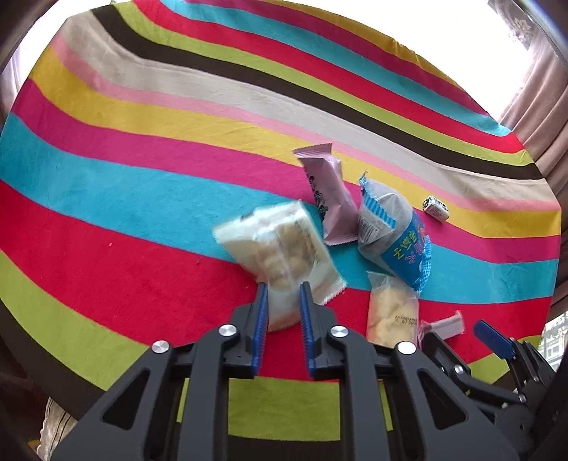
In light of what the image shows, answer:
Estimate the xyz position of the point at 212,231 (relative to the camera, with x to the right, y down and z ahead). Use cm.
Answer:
(-5.1, -0.3, 14.8)

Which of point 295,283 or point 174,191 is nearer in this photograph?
point 295,283

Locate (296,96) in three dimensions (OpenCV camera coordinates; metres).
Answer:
(0.014, -0.194, 0.263)

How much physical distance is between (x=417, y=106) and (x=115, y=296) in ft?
1.77

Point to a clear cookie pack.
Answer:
[275, 248]

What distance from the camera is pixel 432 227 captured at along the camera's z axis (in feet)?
0.70

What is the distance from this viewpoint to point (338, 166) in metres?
0.16

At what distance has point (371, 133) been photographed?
281mm

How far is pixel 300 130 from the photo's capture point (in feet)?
0.77

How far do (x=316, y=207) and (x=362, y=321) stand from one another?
0.318 ft

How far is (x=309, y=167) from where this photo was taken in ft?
0.54

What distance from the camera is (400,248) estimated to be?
0.14 metres

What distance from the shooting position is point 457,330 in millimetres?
136

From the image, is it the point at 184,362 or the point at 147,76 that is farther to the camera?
the point at 147,76

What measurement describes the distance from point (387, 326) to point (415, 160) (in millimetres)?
275

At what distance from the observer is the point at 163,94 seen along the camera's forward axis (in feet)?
0.65

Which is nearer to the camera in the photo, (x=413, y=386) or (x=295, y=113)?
(x=413, y=386)

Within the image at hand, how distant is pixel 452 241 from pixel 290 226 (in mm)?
220
